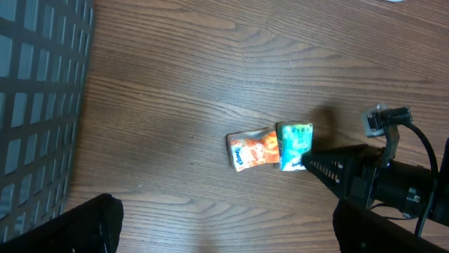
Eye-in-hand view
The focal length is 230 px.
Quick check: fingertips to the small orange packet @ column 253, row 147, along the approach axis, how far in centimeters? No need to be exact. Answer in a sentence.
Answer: Looking down the gripper's axis, the fingertips are behind the small orange packet @ column 253, row 147 by 22 cm.
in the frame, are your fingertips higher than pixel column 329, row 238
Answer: Yes.
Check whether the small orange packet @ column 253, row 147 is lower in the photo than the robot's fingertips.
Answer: No.
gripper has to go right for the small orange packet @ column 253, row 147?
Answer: Yes
